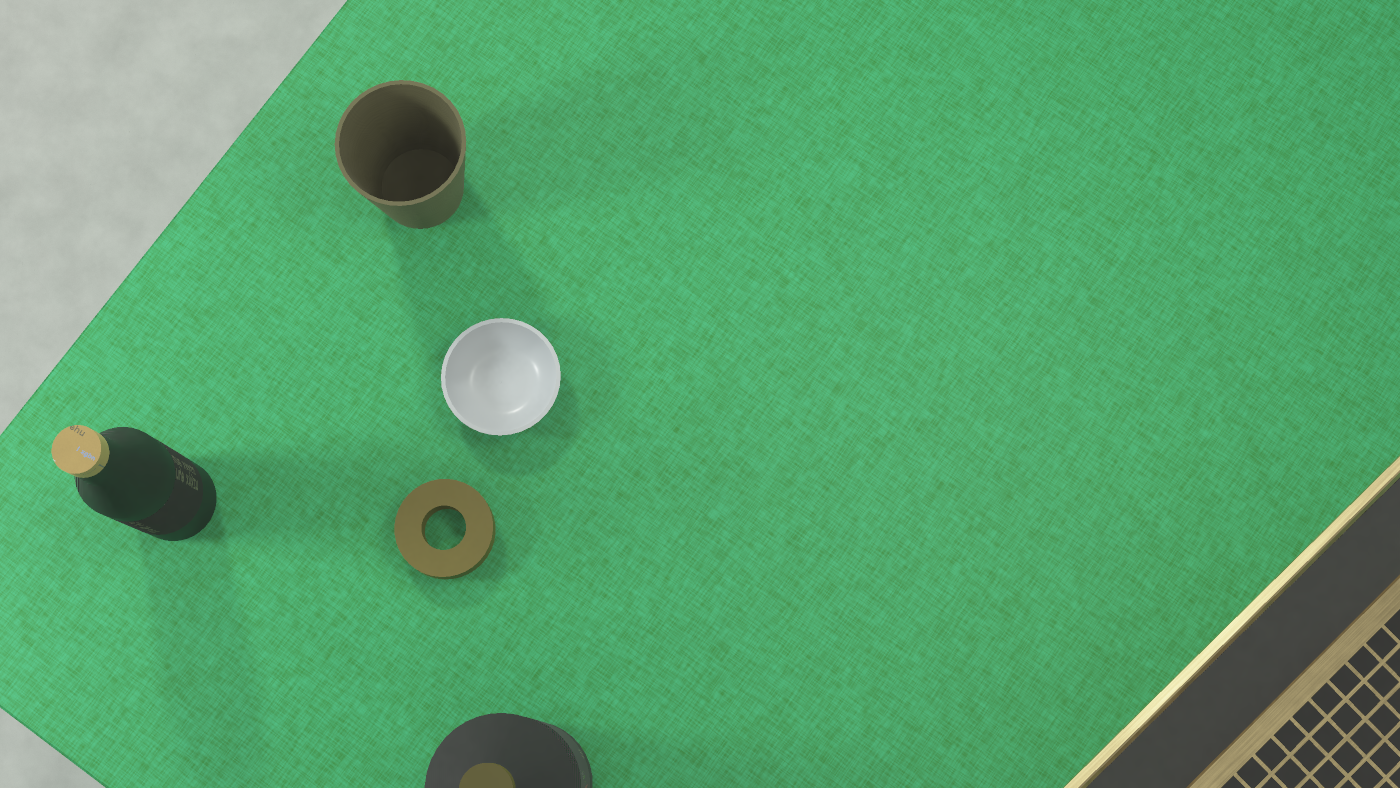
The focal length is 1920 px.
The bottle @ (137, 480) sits 1.23 m from the camera.
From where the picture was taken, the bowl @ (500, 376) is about 1.41 m away.
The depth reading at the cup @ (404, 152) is 1.44 m.
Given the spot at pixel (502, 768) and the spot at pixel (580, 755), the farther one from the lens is the spot at pixel (580, 755).
